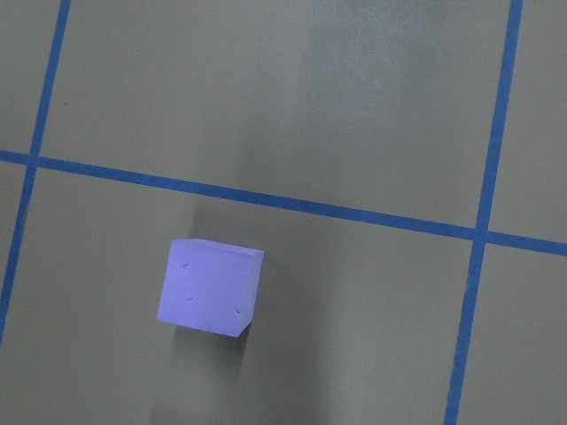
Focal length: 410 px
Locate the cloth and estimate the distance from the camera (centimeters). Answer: can't see any cloth
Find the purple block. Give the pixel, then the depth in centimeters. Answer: (x=211, y=287), 29.4cm
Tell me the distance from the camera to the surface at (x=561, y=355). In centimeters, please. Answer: 32.2
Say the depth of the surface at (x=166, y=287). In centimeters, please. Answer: 29.7
